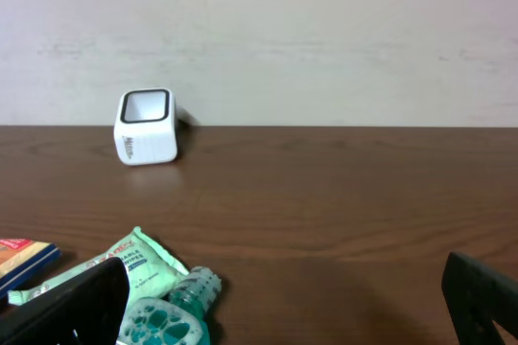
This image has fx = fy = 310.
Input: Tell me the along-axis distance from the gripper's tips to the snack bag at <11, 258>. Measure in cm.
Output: 13.9 cm
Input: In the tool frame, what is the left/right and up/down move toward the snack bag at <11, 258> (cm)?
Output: Left: 23.5 cm; down: 10.9 cm
